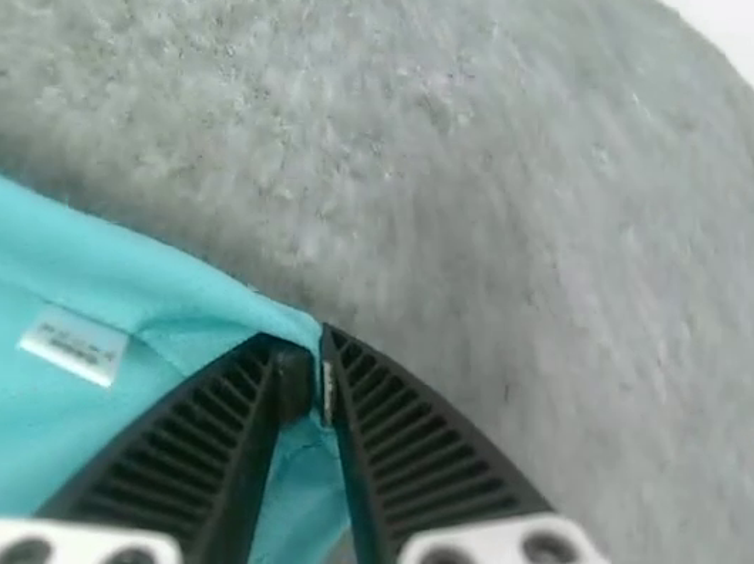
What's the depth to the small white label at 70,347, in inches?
4.7 inches
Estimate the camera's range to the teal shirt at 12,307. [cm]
11.8 centimeters
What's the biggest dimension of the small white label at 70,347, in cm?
1.7 centimeters
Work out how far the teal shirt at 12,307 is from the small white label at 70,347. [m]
0.013 meters
